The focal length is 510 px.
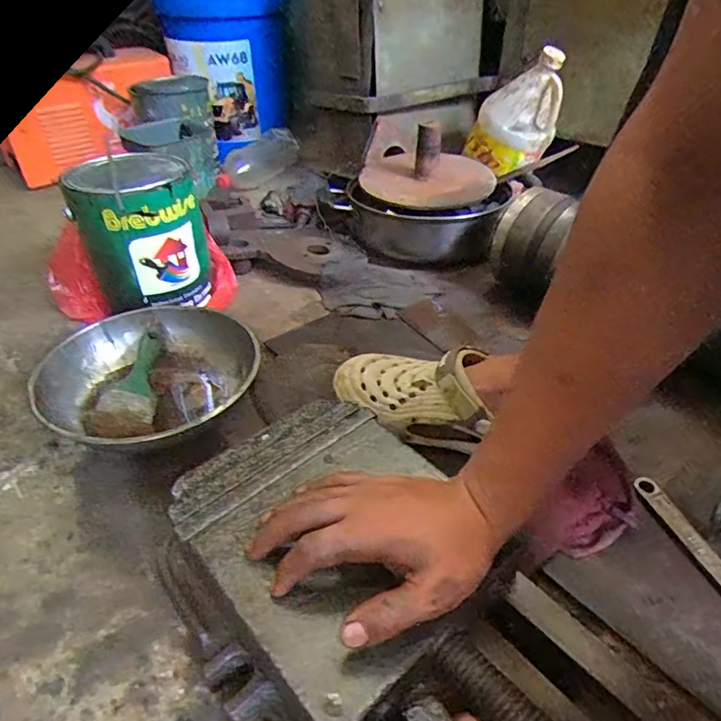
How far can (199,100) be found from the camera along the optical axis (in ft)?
4.392

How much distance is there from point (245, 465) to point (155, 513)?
6.93 inches

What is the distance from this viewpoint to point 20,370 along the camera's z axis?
71.8 centimetres

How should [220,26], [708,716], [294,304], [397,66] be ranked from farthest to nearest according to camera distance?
1. [220,26]
2. [397,66]
3. [294,304]
4. [708,716]

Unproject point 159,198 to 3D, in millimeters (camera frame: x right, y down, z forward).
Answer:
(-269, -217, 684)

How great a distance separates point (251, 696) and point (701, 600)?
0.367 meters

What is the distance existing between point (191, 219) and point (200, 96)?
79.3cm

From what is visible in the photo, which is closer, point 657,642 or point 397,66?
point 657,642

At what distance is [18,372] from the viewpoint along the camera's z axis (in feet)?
2.348

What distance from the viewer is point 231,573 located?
33.5cm

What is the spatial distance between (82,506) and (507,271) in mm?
617

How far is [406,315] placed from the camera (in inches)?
30.70

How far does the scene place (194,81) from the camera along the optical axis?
4.576 feet

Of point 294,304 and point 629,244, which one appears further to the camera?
point 294,304

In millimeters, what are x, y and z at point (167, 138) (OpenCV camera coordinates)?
(-505, -582, 1335)

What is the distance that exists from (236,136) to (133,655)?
135.9cm

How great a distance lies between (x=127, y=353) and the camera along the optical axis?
0.712 meters

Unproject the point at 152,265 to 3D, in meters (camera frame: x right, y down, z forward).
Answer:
(-0.294, -0.135, 0.722)

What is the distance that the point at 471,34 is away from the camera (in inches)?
40.05

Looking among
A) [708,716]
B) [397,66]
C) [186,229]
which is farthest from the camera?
[397,66]

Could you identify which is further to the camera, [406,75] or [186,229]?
[406,75]

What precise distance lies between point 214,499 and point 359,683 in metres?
0.164

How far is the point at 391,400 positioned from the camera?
0.534 meters
